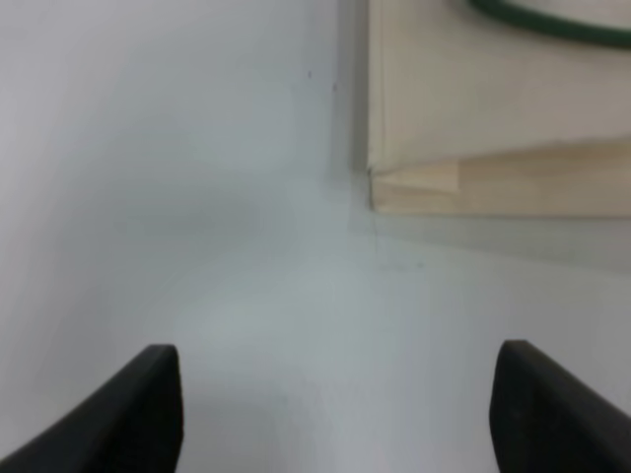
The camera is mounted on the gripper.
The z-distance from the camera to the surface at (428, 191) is 40.4 cm.
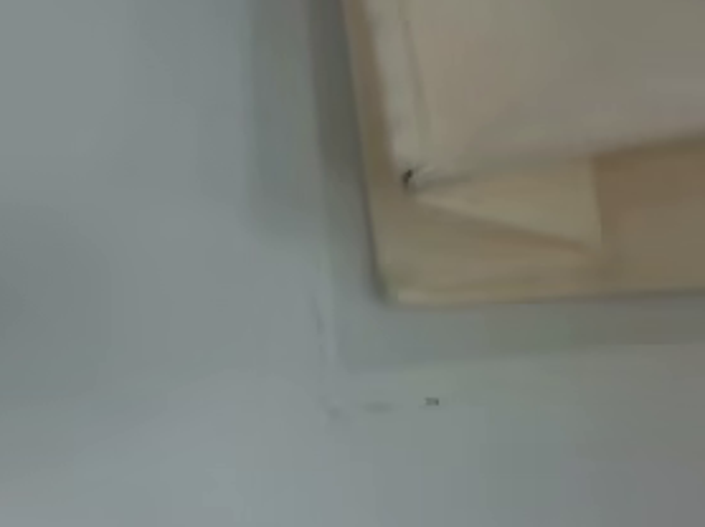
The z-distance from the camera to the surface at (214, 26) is 45.9 cm.
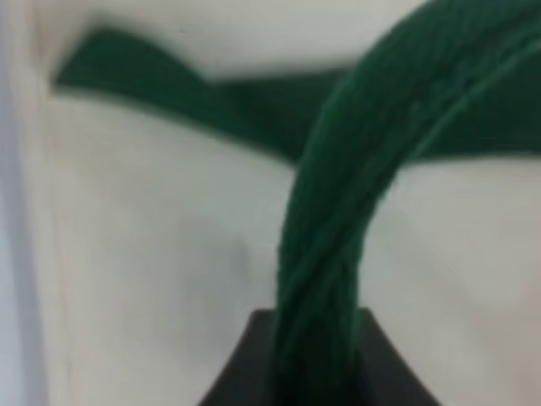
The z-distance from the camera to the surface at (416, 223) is 27.8 cm.
